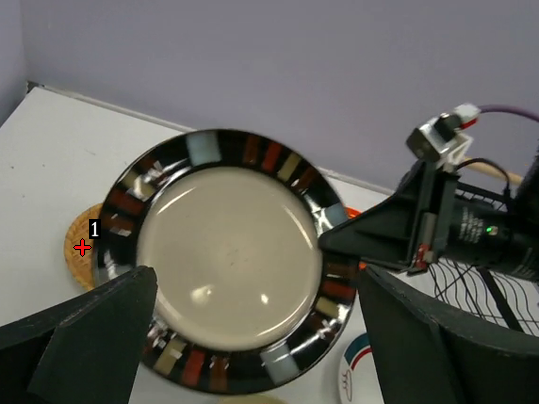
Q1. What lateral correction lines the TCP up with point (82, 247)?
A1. Left 223mm

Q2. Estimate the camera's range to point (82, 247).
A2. ~445mm

